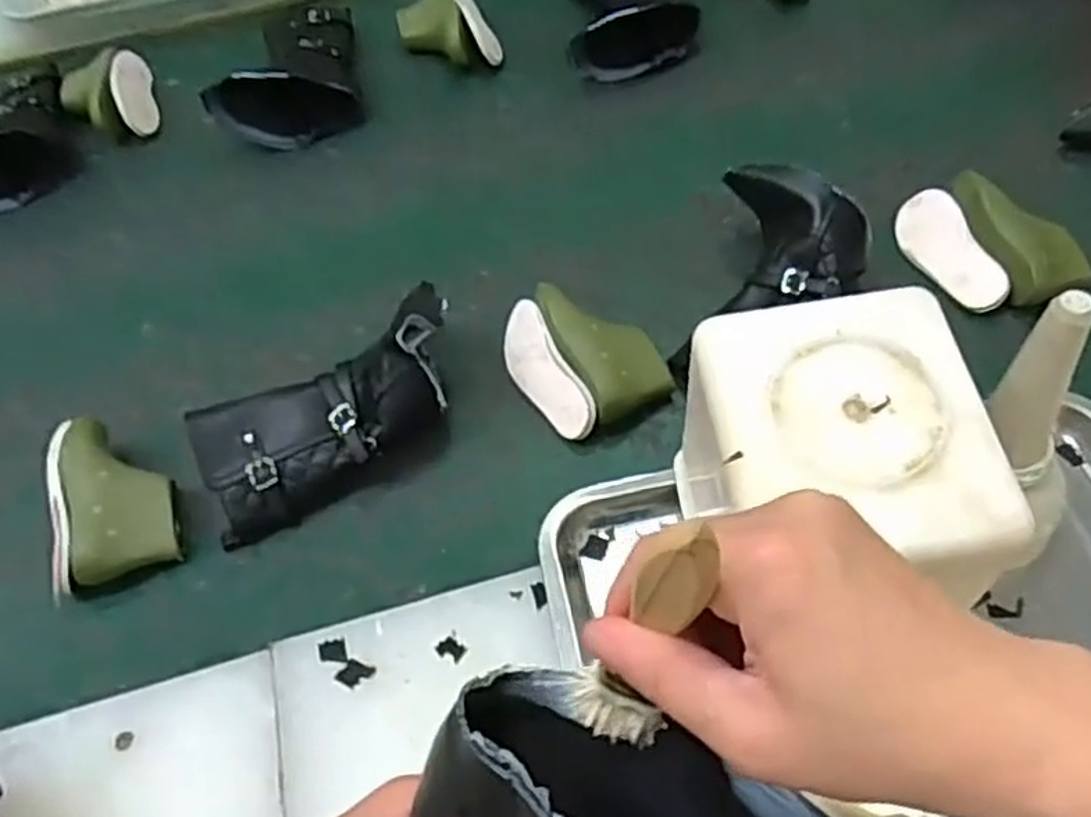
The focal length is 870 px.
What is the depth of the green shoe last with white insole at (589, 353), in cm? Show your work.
Edge pixels: (523, 297), (628, 417)
True span ~ 12.7 cm
Span in pixels = sqrt((628 - 523)**2 + (417 - 297)**2) = 159 px
Depth = focal length * true span / span in pixels = 870 * 12.7 / 159 = 69.5 cm
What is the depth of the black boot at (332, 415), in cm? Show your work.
Edge pixels: (191, 448), (446, 305)
True span ~ 22.0 cm
Span in pixels = sqrt((446 - 191)**2 + (448 - 305)**2) = 292 px
Depth = focal length * true span / span in pixels = 870 * 22.0 / 292 = 65.5 cm
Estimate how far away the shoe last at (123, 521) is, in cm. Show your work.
Edge pixels: (69, 418), (69, 597)
True span ~ 13.5 cm
Span in pixels = 597 - 418 = 179 px
Depth = focal length * true span / span in pixels = 870 * 13.5 / 179 = 65.6 cm
